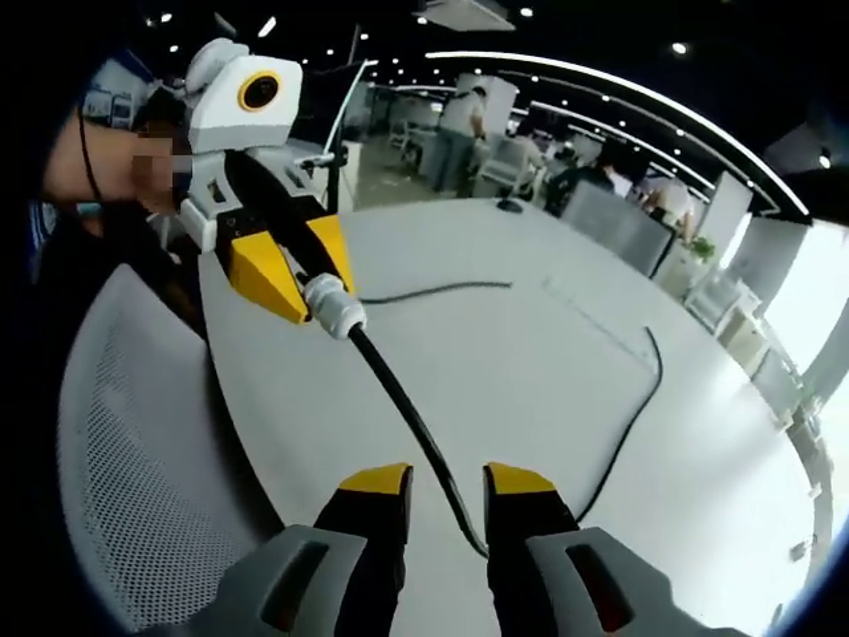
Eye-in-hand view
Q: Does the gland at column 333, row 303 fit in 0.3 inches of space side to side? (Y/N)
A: N
